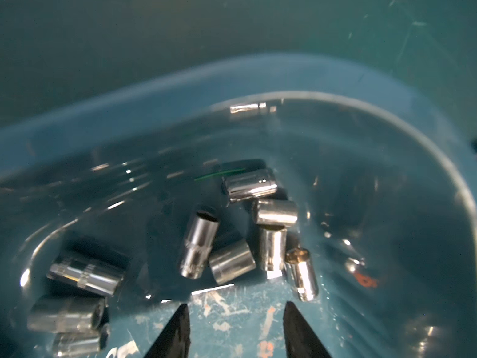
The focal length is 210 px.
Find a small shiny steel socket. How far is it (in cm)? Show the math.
Pixel: (231, 261)
Endpoints: (211, 271), (251, 252)
Apparent span = sqrt((251 - 211)^2 + (271 - 252)^2) = 44 px
Real span: about 1.9 cm
Distance from the camera = focal length * real span / apparent span = 210 * 1.9 / 44 = 9.1 cm
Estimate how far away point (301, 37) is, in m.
0.088
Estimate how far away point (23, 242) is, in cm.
8.6
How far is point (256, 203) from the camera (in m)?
0.092
